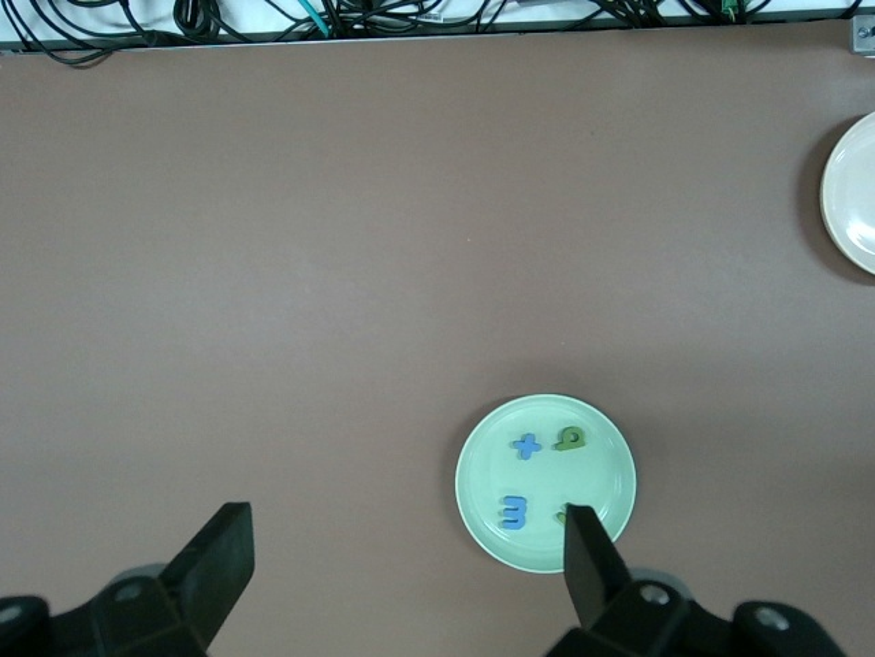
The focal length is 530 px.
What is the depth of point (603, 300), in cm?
61.6
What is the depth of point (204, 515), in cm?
61.9
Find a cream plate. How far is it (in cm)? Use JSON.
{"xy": [853, 192], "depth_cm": 60.4}
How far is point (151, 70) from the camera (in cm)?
62.3
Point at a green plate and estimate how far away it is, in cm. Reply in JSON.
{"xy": [602, 478], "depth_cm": 60.5}
